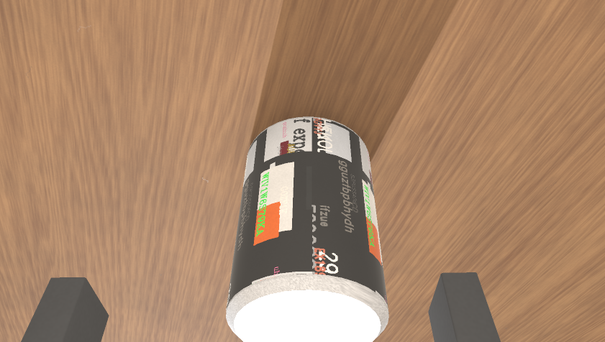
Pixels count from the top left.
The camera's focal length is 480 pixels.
The can at pixel <307, 239> to point <245, 73>, how far? 97mm
Tell which is farther away: point <26, 279> or the can at pixel <307, 239>. point <26, 279>
Let me know the depth of point <60, 139>. 286mm
